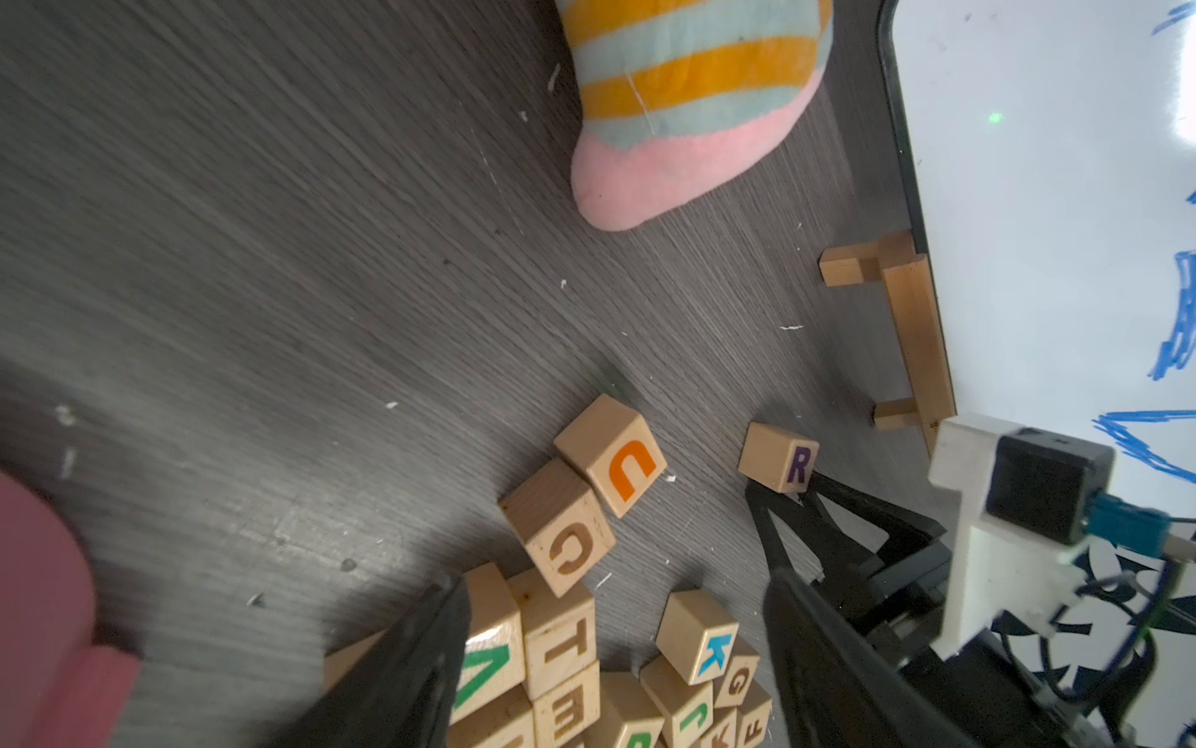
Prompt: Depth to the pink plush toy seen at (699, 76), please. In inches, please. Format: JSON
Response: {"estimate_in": 4.1}

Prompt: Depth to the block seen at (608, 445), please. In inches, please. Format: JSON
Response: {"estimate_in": 6.1}

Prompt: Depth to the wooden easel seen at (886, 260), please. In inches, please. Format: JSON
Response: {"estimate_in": 8.7}

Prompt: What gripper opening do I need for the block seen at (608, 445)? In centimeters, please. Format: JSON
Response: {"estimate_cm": 3.8}

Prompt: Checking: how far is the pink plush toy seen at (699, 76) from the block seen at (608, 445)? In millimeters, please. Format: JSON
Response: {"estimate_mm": 110}

